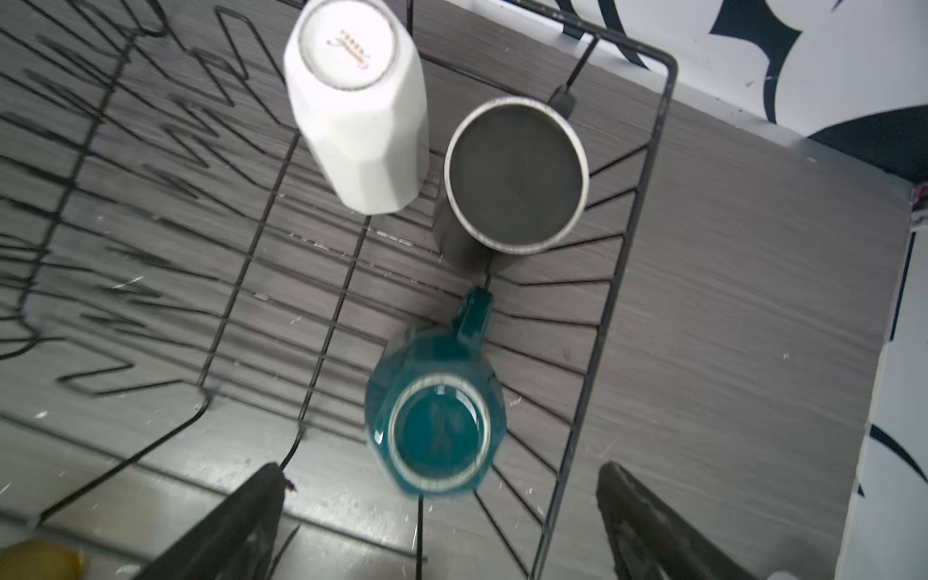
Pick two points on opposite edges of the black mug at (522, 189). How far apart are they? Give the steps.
Actual size ≈ 8.1 cm
Edges: (441, 176), (586, 200)
Size in pixels = √((586 − 441)² + (200 − 176)²) = 147 px
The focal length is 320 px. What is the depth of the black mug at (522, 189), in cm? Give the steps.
Depth = focal length × actual size ÷ size in pixels = 320 × 8.1 ÷ 147 = 17.6 cm
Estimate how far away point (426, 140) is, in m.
0.21
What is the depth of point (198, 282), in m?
0.27
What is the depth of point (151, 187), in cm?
27.2
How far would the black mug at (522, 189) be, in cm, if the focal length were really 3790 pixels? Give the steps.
Depth = focal length × actual size ÷ size in pixels = 3790 × 8.1 ÷ 147 = 208.8 cm
